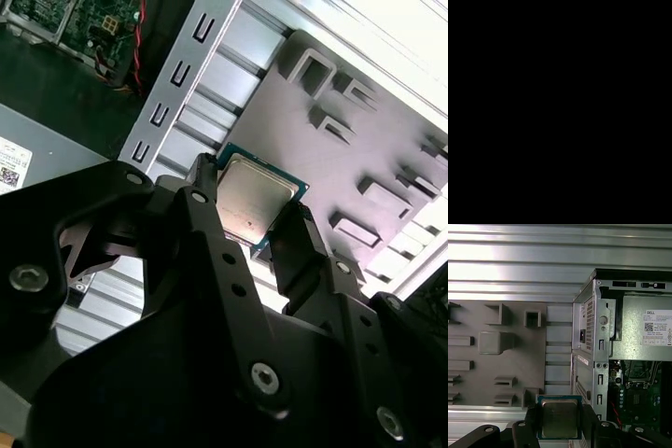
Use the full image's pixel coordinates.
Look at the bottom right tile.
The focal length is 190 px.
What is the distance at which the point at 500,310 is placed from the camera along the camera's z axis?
0.320 m

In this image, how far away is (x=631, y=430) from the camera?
10.6 cm

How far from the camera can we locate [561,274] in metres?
0.373

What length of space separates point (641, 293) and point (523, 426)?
0.620 feet

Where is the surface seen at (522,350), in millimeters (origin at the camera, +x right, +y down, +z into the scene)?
(-74, 28, 362)

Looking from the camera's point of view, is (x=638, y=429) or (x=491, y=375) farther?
(x=491, y=375)

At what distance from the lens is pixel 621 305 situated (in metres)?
0.207

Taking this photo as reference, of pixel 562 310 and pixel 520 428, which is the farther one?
pixel 562 310

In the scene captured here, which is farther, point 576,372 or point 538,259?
point 538,259

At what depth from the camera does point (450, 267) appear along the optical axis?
0.357m

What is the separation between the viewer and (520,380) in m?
0.362

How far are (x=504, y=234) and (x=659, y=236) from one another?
0.316 meters

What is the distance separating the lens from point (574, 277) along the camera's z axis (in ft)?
1.229

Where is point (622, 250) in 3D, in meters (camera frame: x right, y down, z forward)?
(0.126, -0.175, 0.382)

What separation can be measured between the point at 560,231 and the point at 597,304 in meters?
0.248

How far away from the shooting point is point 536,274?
369 mm

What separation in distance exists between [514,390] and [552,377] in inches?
3.13
